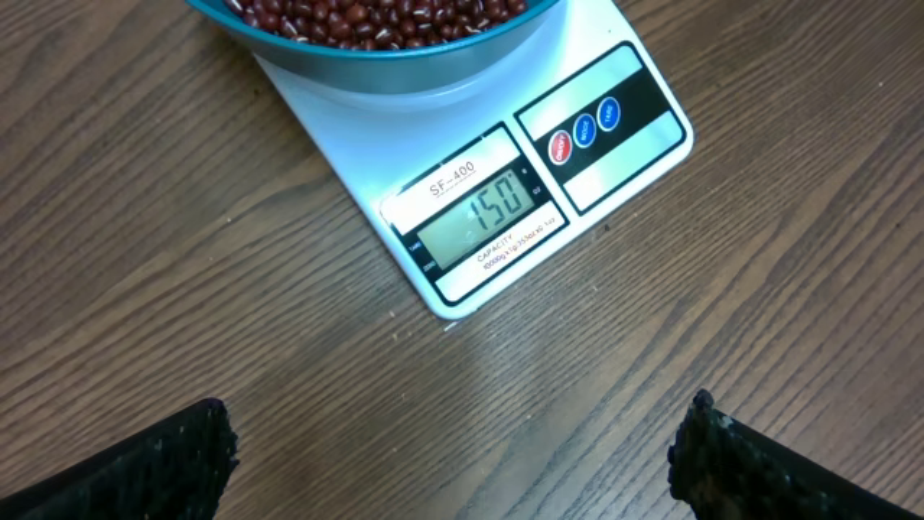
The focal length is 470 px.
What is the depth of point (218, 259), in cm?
21.5
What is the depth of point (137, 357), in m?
0.208
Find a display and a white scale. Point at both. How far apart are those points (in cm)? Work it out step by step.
Display: at (485, 211), depth ~ 20.9 cm
White scale: at (485, 165), depth ~ 20.9 cm
Difference across the image ~ 2.1 cm
Depth difference = 20.9 - 20.9 = 0.0 cm
Distance = sqrt(difference across the image**2 + depth difference**2) = sqrt(2.1**2 + 0.0**2) = 2.1 cm
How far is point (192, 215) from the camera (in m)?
0.216
